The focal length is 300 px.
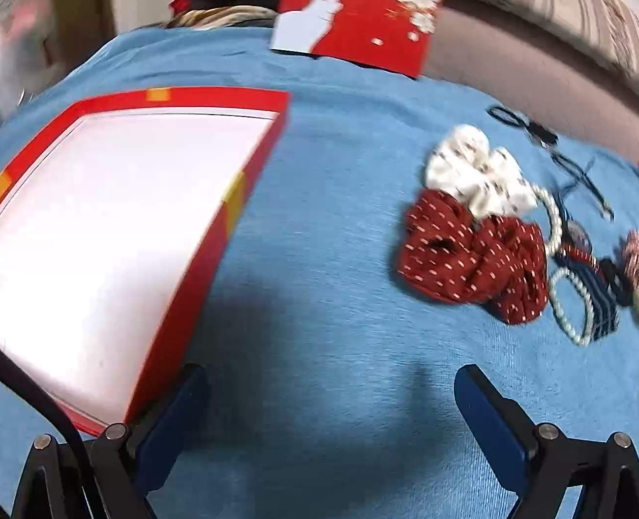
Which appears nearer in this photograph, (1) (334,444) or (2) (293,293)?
(1) (334,444)

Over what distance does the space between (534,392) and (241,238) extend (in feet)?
0.610

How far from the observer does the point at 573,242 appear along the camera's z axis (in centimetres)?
19.2

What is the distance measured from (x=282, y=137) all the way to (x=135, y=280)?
0.527ft

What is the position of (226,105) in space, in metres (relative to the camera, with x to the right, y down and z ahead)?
(-0.085, -0.140, 0.240)

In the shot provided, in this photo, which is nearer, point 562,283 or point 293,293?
point 293,293

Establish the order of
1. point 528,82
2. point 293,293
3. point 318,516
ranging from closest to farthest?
point 318,516 → point 293,293 → point 528,82

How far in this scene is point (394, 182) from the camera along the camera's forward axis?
0.683 ft

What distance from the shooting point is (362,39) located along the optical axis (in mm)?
361

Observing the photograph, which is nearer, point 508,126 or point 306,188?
point 306,188

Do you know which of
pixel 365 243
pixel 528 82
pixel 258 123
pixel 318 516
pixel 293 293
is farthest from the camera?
pixel 528 82

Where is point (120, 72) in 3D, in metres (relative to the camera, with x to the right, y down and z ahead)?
(-0.339, -0.324, 0.357)

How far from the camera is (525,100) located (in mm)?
409

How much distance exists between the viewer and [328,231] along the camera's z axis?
0.175m

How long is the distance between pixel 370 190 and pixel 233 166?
0.095 meters

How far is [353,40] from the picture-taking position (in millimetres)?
365

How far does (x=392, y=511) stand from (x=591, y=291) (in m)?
0.216

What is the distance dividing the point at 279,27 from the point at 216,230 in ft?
1.387

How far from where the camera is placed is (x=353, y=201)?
192 mm

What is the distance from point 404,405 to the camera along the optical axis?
118 millimetres

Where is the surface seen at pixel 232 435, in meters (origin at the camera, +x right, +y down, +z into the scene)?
(-0.036, 0.070, 0.103)

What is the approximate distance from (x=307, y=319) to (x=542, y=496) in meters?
0.119

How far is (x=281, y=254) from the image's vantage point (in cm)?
16.2
